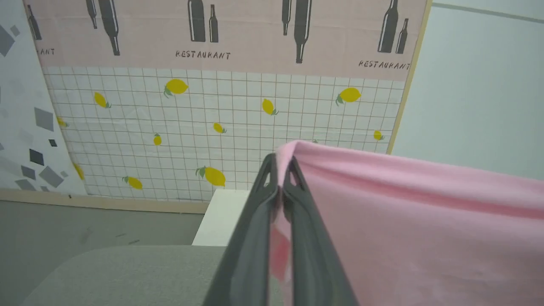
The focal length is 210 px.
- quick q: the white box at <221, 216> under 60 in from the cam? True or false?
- true
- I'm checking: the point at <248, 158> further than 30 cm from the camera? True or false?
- true
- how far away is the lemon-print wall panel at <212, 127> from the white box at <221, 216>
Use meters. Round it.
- 0.29 m
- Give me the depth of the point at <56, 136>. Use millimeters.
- 708 mm
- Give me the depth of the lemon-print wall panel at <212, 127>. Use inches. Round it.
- 28 in
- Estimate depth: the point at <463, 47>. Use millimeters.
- 722 mm
